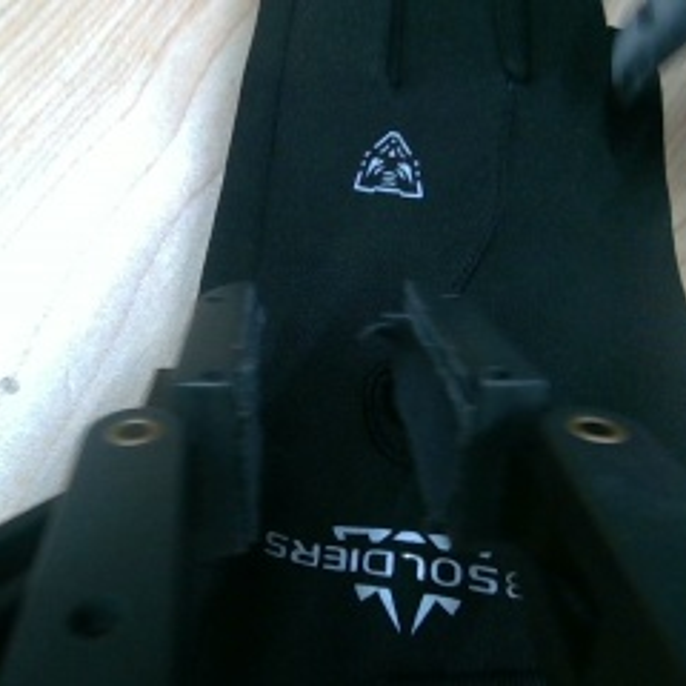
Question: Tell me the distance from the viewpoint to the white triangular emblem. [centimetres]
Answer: about 13.3 centimetres

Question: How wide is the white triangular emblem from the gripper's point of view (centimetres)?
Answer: about 1.4 centimetres

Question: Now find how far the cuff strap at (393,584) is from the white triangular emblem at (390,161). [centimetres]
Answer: about 8.5 centimetres

